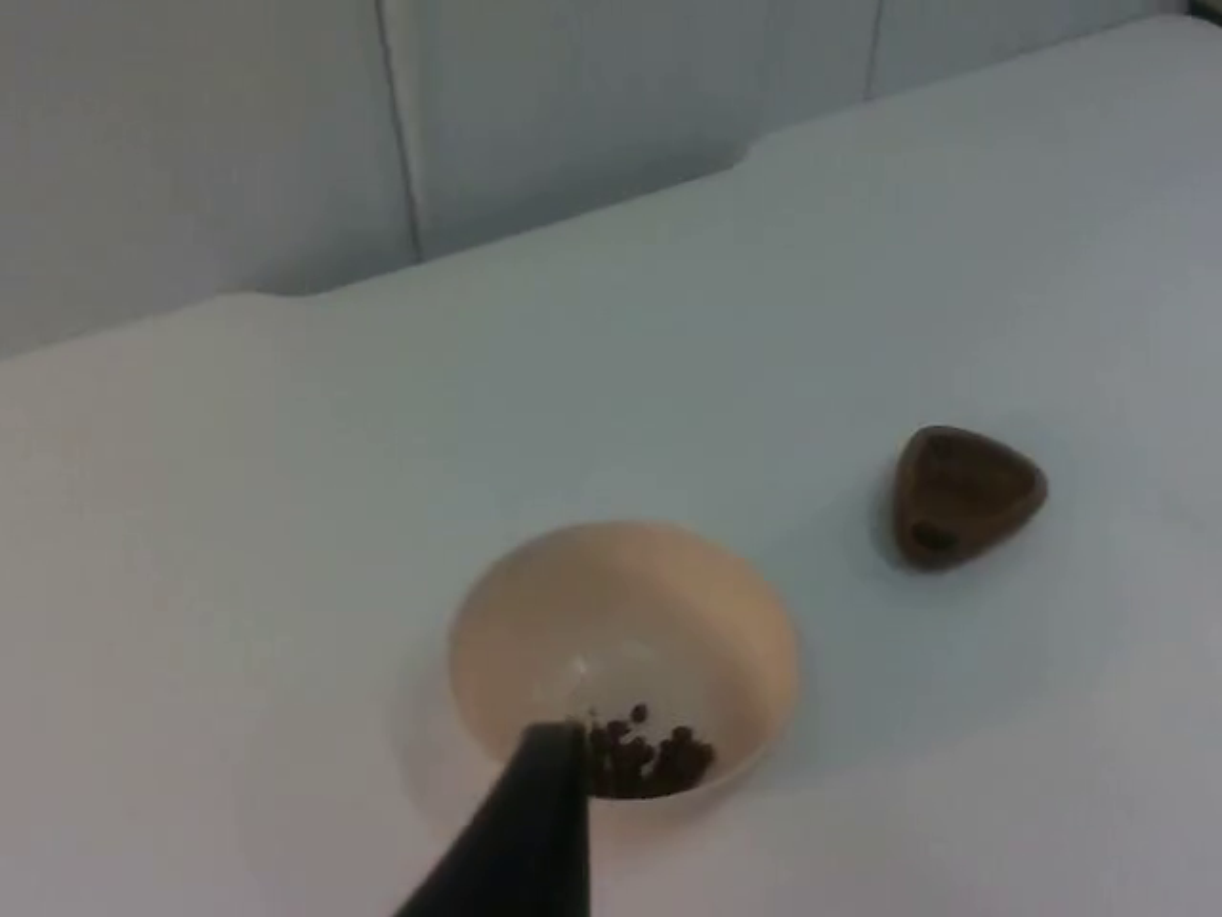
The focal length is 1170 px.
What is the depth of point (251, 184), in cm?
73.8
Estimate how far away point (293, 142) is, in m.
0.735
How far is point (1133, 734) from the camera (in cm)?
53.4
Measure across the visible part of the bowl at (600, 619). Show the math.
Physical size ≈ 14.5 cm
Edge pixels: (452, 623), (796, 673)
Size in the image = √((796 - 452)² + (673 - 623)²) = 348 px
